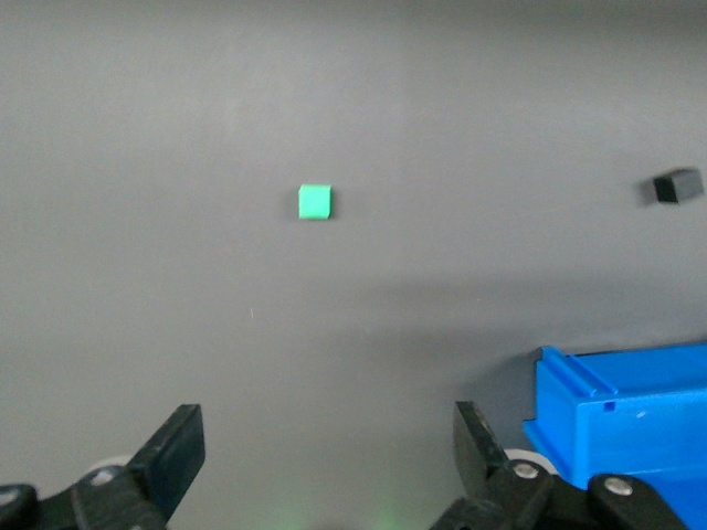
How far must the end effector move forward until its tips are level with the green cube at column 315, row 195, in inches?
Around 14.3 in to go.
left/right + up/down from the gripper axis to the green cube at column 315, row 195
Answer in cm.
The in-plane displacement from the gripper axis to the green cube at column 315, row 195 amounts to 4.0 cm to the left and 12.0 cm up.
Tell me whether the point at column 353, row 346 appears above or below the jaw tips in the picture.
The point at column 353, row 346 appears above the jaw tips in the picture.
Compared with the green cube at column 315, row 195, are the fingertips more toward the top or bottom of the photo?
The fingertips are nearer the bottom of the photo than the green cube at column 315, row 195.
